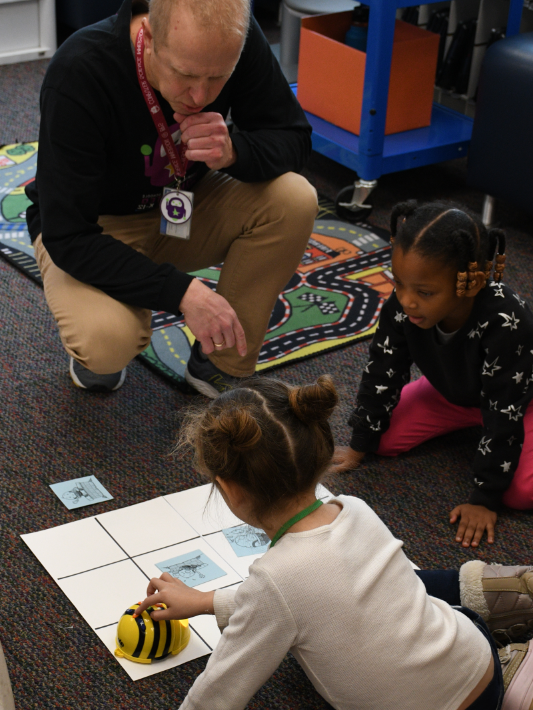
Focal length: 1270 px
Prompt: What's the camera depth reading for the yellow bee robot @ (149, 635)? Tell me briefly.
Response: I'd say 1.9 m.

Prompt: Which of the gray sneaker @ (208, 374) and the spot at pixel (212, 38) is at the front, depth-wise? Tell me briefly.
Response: The spot at pixel (212, 38) is in front.

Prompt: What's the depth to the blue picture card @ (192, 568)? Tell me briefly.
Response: Estimated at 2.1 m.

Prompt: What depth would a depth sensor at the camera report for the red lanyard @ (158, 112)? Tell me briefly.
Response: It's about 2.3 m away.

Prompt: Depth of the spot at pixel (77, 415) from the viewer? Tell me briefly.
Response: Around 2.5 m.

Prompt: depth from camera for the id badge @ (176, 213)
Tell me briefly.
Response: Close to 2.4 m.

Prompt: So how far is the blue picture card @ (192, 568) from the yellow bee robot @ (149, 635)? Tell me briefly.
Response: The distance is about 0.2 m.

